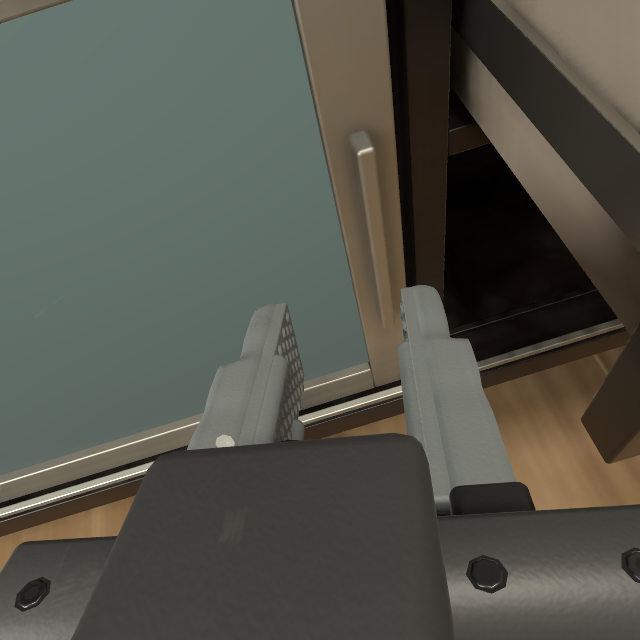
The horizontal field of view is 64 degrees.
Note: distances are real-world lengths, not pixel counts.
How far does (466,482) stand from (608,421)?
0.338 feet

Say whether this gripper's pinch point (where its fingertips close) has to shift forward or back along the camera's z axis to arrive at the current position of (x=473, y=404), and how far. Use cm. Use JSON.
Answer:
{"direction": "back", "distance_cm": 5.7}

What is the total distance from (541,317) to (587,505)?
157 millimetres

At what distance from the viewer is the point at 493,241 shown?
453 mm

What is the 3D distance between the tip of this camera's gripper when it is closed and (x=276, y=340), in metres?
0.03

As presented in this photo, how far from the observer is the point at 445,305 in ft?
1.40

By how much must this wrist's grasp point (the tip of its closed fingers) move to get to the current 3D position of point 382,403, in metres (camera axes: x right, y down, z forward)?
(0.038, 0.059, 0.231)

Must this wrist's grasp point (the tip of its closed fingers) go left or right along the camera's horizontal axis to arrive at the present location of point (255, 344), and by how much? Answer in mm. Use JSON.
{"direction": "left", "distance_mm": 26}

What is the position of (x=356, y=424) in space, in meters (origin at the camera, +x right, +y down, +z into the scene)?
(0.029, 0.082, 0.405)

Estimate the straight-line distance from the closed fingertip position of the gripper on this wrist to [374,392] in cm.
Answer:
24.5

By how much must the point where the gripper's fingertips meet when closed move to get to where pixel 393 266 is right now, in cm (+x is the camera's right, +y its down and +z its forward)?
(3.1, -3.3, 12.3)

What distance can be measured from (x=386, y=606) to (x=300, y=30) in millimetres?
177

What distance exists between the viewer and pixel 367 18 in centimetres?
17.2

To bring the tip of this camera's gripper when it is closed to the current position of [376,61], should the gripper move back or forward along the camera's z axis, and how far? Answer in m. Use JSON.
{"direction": "forward", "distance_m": 0.027}

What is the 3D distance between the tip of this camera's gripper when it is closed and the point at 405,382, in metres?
0.05

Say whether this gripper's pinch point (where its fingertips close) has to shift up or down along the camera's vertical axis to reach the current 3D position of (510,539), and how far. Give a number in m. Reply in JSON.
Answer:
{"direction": "down", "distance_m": 0.024}

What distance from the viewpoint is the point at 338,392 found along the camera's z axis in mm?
385

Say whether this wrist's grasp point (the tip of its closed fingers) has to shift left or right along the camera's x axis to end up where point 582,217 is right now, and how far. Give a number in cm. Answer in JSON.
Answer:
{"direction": "right", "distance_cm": 8.1}

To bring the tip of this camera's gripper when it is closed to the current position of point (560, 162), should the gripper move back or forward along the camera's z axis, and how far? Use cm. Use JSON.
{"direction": "forward", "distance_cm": 2.1}

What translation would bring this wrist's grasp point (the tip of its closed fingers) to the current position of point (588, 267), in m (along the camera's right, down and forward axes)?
(0.086, -0.023, 0.024)
